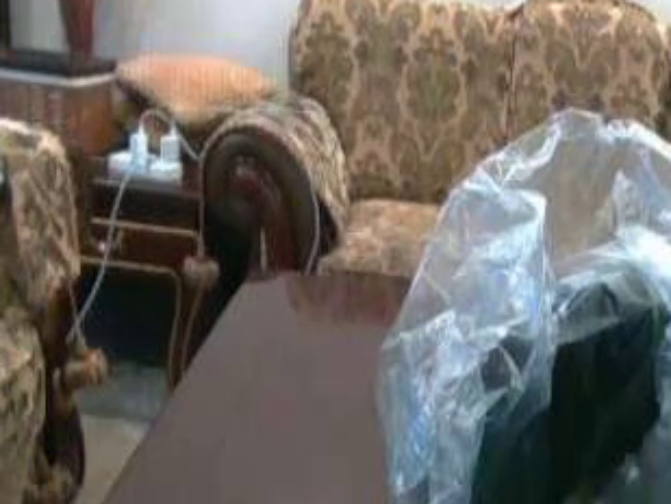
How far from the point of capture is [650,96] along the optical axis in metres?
2.351

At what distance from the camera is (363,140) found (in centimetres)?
241.5

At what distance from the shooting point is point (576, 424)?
19.8 cm

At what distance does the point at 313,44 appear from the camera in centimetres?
242.8

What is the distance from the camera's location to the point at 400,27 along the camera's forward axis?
2412 millimetres

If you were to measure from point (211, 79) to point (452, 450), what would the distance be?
2300mm

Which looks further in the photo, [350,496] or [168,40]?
[168,40]

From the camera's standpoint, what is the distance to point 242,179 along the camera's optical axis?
75.13 inches

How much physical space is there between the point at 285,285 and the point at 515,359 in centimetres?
125.2

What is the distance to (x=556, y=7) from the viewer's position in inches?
94.62

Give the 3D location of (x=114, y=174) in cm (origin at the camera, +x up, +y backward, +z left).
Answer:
(16.3, -207.1, 63.2)

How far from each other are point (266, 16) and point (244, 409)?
1.920 meters

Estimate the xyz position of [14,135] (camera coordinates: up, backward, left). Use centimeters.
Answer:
(17.2, -146.1, 64.3)

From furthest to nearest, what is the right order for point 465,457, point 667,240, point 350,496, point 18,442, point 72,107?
point 72,107, point 18,442, point 350,496, point 667,240, point 465,457

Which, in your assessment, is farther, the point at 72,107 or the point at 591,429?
the point at 72,107

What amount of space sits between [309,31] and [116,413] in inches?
44.33

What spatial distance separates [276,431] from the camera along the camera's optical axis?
3.105ft

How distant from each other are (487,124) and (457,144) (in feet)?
0.378

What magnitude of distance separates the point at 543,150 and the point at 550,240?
0.083 ft

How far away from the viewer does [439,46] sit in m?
2.402

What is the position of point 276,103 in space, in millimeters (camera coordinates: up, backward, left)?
(350, -2273, 182)

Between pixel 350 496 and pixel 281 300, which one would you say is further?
pixel 281 300

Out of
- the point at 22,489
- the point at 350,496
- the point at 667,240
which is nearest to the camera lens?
the point at 667,240
